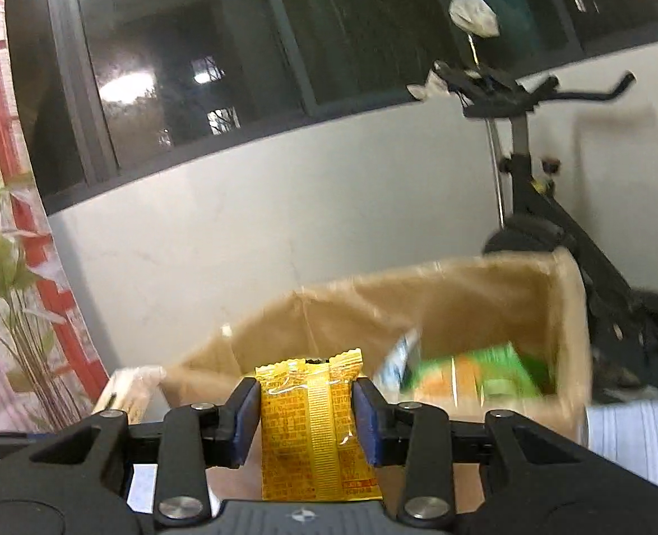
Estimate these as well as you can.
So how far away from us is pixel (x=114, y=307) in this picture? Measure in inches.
approximately 45.9 inches
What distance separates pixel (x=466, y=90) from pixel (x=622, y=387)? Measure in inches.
approximately 41.3 inches
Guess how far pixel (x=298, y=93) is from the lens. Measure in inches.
approximately 65.7 inches
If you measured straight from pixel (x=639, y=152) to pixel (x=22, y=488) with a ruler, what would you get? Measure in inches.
approximately 59.3 inches
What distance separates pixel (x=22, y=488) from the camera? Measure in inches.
approximately 1.9 inches
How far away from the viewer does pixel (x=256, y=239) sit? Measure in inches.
approximately 53.2 inches
